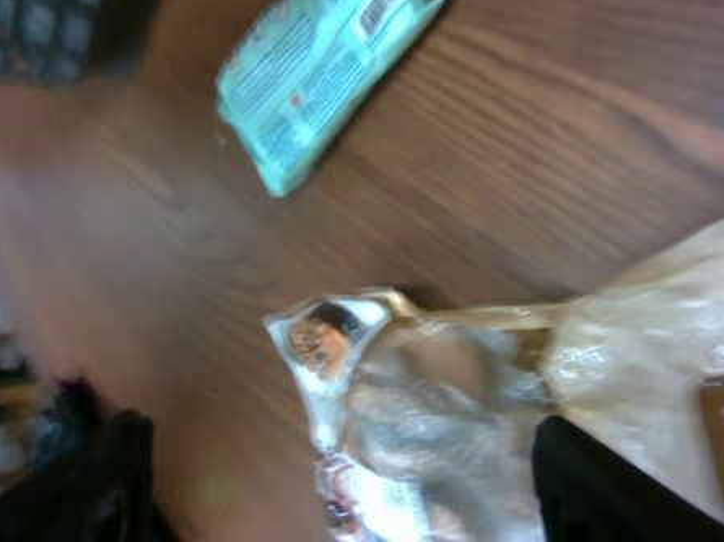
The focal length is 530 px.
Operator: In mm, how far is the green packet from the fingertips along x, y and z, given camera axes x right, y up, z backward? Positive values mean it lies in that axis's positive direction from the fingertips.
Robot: (-16, 130, -153)
